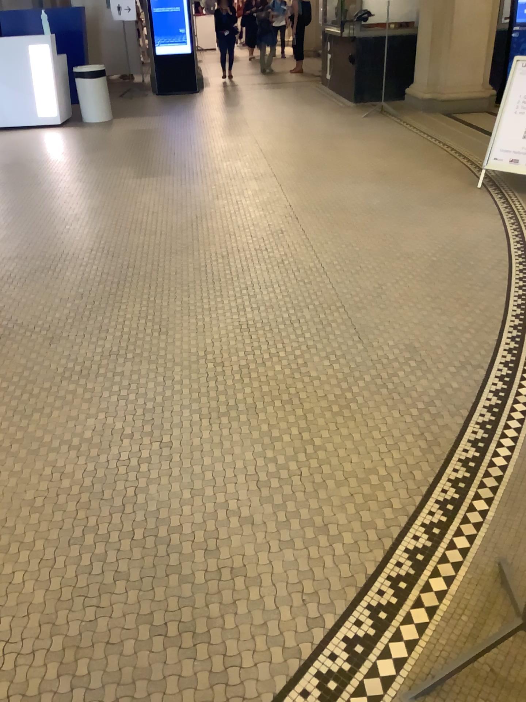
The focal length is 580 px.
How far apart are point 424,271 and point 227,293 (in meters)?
1.23

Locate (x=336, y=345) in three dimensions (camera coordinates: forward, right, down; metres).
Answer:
(2.90, 0.37, 0.01)

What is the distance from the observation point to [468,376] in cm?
263

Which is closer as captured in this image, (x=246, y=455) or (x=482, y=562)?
(x=482, y=562)

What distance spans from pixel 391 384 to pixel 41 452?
150 cm

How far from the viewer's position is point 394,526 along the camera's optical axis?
6.21 ft

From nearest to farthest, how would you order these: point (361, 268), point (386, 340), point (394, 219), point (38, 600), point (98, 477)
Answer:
point (38, 600)
point (98, 477)
point (386, 340)
point (361, 268)
point (394, 219)

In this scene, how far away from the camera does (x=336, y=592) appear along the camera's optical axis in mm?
1689

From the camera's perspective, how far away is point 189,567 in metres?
1.78

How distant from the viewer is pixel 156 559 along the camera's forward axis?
1.82 meters

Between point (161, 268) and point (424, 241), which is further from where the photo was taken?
point (424, 241)

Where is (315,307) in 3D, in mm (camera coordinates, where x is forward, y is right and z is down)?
(3258, 298, -203)

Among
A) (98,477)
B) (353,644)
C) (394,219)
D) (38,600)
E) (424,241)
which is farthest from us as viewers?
(394,219)

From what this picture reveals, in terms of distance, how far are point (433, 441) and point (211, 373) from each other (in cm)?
104

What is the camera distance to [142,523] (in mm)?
1942

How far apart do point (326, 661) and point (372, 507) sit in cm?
56

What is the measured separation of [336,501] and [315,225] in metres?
2.81

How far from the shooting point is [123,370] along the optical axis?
2758mm

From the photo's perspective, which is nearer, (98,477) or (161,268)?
(98,477)

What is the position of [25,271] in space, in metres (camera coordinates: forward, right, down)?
(3.84, -1.57, -0.47)

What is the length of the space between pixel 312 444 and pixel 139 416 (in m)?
0.74

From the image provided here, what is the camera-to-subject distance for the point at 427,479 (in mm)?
2070

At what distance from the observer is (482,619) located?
1.56m
